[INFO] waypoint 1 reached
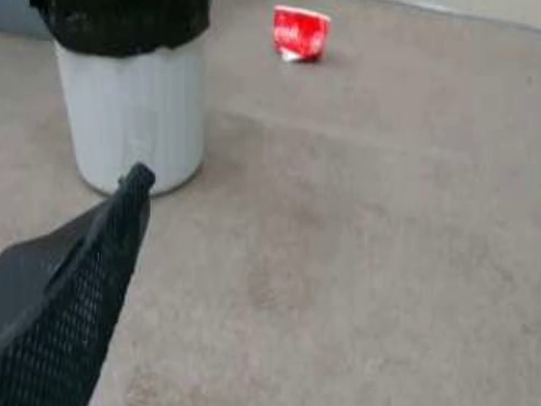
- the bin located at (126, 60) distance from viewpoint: 745 mm.
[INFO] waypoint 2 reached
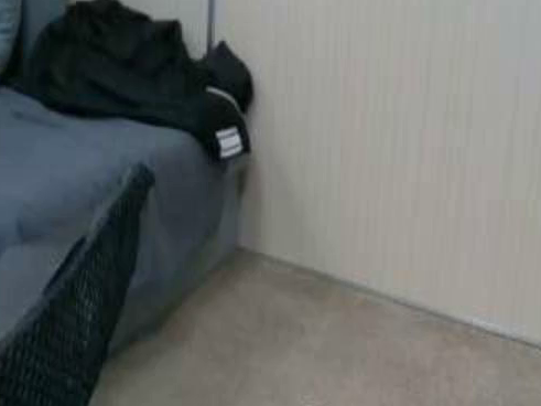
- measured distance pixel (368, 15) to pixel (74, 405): 1175 mm.
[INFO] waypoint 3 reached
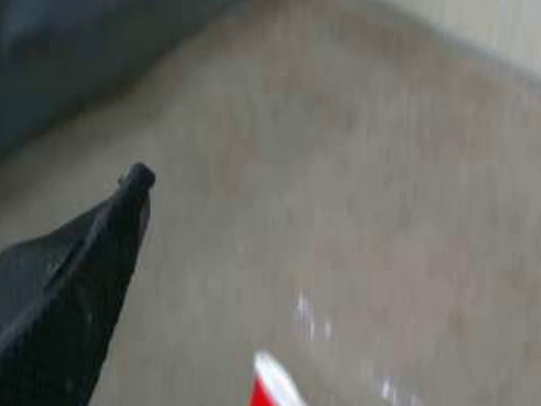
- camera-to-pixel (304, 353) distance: 440 mm.
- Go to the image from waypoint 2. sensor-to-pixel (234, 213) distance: 1399 mm.
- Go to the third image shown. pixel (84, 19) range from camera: 602 mm.
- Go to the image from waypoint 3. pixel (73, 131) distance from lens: 649 mm.
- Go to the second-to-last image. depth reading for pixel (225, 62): 1332 mm.
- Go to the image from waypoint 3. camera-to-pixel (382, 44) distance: 725 mm.
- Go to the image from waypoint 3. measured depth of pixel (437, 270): 479 mm.
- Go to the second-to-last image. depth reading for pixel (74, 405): 94 mm.
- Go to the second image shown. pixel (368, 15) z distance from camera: 1192 mm.
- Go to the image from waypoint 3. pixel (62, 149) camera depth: 629 mm.
